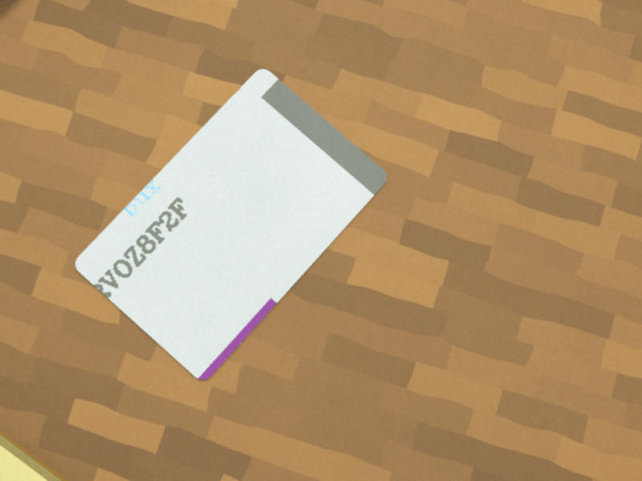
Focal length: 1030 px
Question: Can I get the width of the card @ [231, 223]? (Unit: cm) No need to be exact.
Answer: 5 cm

Question: How long is the card @ [231, 223] in reality? (Unit: cm) No need to be exact.
Answer: 9 cm

Question: Tell me the distance from the camera to the card @ [231, 223]. (Unit: cm) No need to be exact.
Answer: 31 cm

